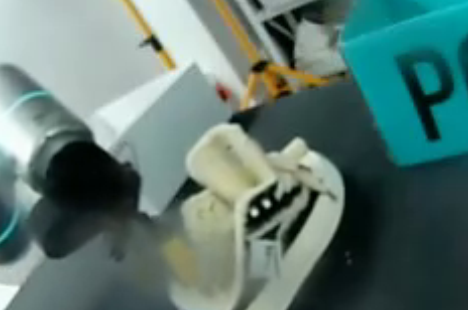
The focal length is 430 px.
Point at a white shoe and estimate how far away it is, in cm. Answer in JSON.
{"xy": [263, 218], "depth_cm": 38.0}
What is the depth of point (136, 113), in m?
0.938
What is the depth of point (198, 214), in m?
0.410
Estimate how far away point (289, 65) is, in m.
2.754
